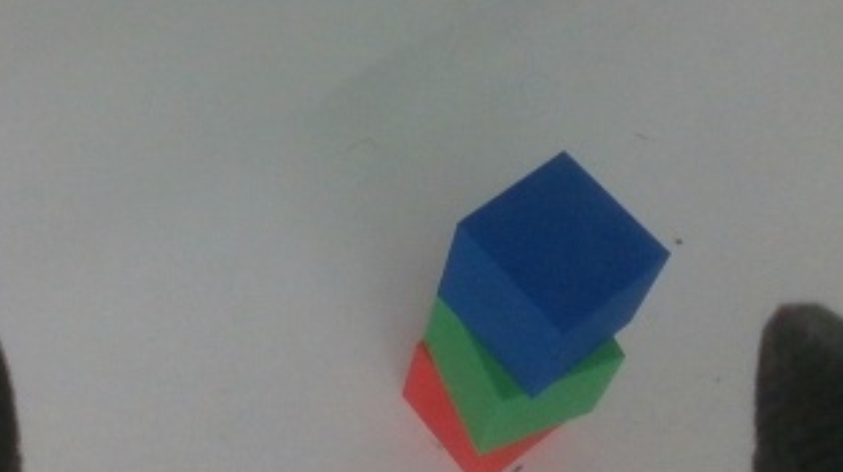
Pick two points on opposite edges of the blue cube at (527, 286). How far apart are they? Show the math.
Actual span ≈ 6.6 cm
Edges: (476, 333), (618, 205)
Apparent span = √((618 - 476)² + (333 - 205)²) = 191 px
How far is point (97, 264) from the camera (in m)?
0.550
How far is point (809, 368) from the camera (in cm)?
10.5
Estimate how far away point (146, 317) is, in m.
0.535
